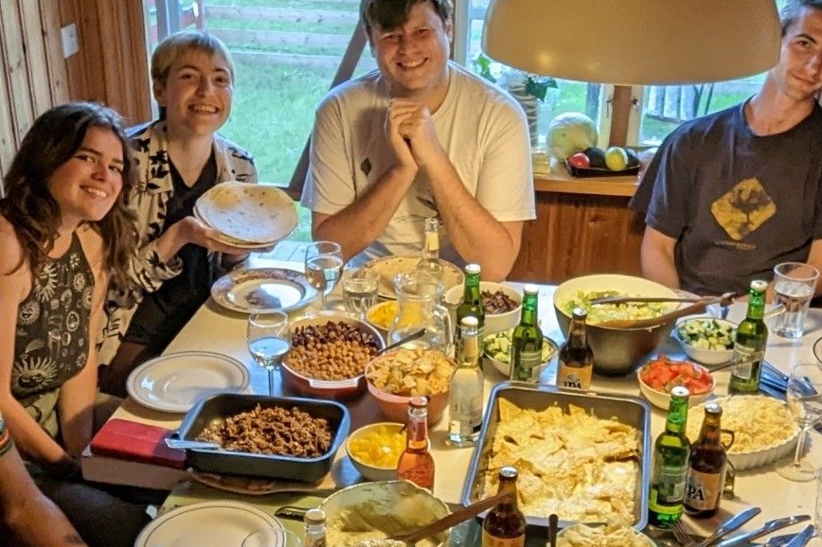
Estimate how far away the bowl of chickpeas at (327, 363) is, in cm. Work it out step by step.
Opposite edges: (285, 353), (381, 353)
Real size ≈ 20.6 cm
Apparent size = 381 − 285 = 96 px
Focal length ≈ 1130 px
Distance from the camera = focal length × real size ÷ apparent size = 1130 × 20.6 ÷ 96 = 242.5 cm
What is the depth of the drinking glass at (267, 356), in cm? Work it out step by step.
Opposite edges: (266, 310), (272, 394)
Real size ≈ 18.0 cm
Apparent size = √((272 − 266)² + (394 − 310)²) = 84 px
Distance from the camera = focal length × real size ÷ apparent size = 1130 × 18.0 ÷ 84 = 242.1 cm
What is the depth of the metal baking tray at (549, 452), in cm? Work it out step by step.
Opposite edges: (470, 458), (651, 458)
Real size ≈ 35.8 cm
Apparent size = 651 − 470 = 181 px
Distance from the camera = focal length × real size ÷ apparent size = 1130 × 35.8 ÷ 181 = 223.5 cm
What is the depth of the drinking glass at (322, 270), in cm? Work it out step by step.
Opposite edges: (339, 245), (322, 307)
Real size ≈ 16.0 cm
Apparent size = √((339 − 322)² + (307 − 245)²) = 64 px
Distance from the camera = focal length × real size ÷ apparent size = 1130 × 16.0 ÷ 64 = 282.5 cm
